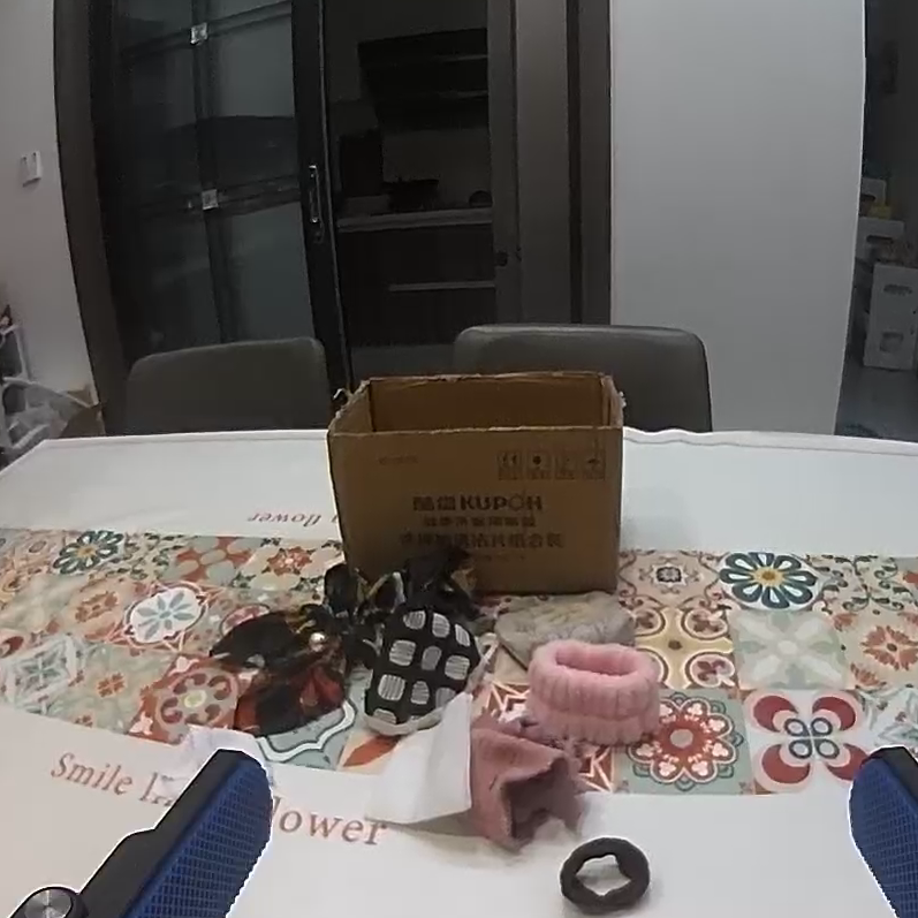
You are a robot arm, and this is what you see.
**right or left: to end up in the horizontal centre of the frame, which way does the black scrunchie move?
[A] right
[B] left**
B

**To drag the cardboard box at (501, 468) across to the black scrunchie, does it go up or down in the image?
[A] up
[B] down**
B

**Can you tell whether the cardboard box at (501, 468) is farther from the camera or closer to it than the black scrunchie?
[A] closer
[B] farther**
B

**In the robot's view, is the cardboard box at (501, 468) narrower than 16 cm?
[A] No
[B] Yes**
A

